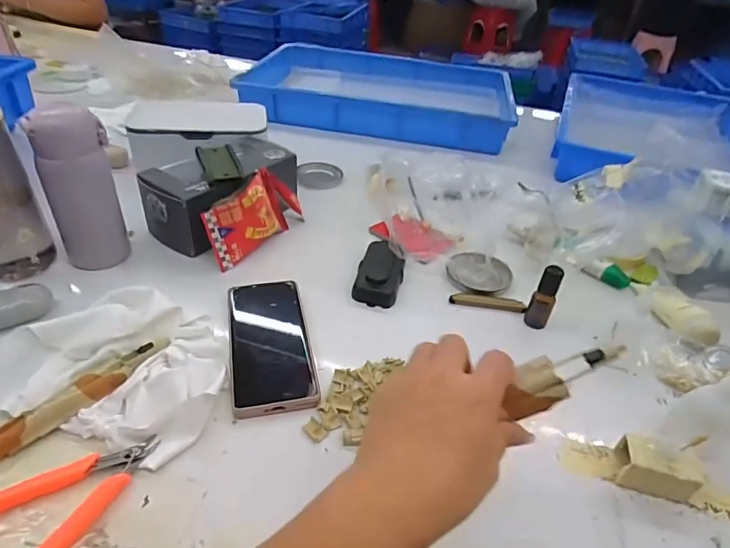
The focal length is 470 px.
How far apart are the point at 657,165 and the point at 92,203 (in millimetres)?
612

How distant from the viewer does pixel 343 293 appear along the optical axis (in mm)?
534

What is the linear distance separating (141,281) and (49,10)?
138.6 centimetres

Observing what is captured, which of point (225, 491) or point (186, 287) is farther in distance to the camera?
point (186, 287)

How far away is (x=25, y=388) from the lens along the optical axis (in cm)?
39.0

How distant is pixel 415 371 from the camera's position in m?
0.261

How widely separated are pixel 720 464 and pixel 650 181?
0.292 metres

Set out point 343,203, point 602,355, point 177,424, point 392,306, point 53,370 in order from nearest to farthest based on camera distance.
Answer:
point 602,355
point 177,424
point 53,370
point 392,306
point 343,203

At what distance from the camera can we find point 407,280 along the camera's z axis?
562 mm

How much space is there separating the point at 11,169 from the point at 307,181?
37.9cm

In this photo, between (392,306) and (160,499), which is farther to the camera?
(392,306)

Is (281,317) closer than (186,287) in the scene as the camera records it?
Yes

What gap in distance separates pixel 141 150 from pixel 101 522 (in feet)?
1.633

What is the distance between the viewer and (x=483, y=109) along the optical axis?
1.174 metres

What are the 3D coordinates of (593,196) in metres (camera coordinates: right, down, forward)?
(0.262, -0.088, 0.541)

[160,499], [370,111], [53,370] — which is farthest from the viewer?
[370,111]

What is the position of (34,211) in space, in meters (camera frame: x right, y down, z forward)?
(-0.355, -0.067, 0.500)

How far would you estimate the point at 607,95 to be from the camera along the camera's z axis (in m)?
1.245

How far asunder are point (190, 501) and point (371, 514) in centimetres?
19.4

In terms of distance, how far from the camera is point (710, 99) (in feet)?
3.661

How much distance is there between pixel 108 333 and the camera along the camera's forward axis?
0.449 m

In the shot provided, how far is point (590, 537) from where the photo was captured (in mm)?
345

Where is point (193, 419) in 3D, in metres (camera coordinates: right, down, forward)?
(-0.140, 0.119, 0.382)
